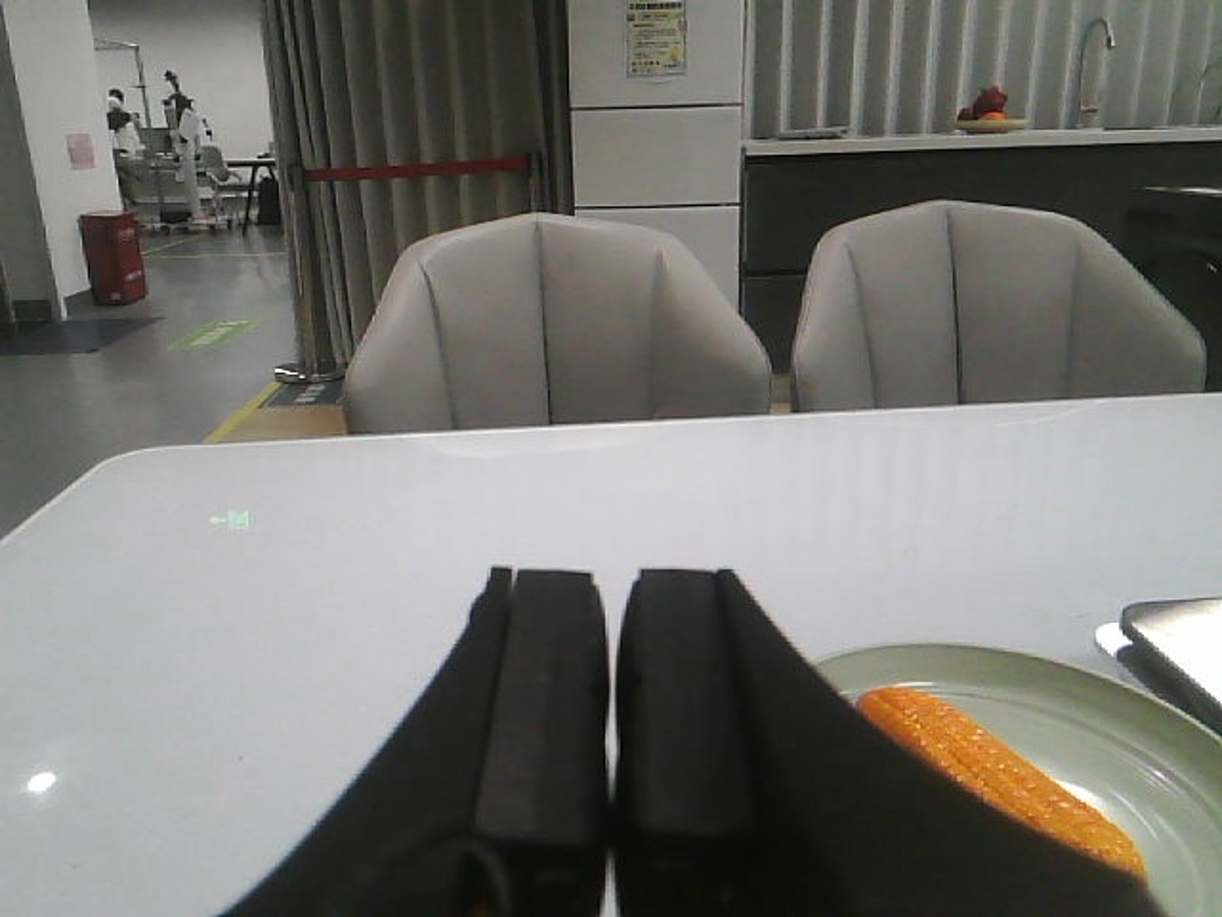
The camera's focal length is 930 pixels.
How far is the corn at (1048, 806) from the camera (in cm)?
33.0
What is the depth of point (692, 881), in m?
0.08
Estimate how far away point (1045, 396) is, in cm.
117.6
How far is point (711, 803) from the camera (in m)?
0.08
